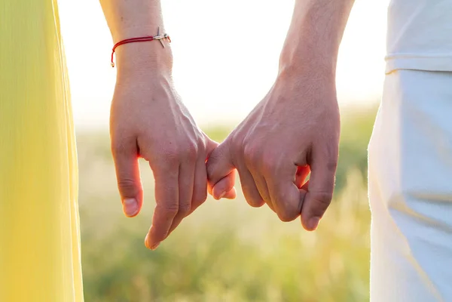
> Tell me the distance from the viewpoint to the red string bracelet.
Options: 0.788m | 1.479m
0.788m
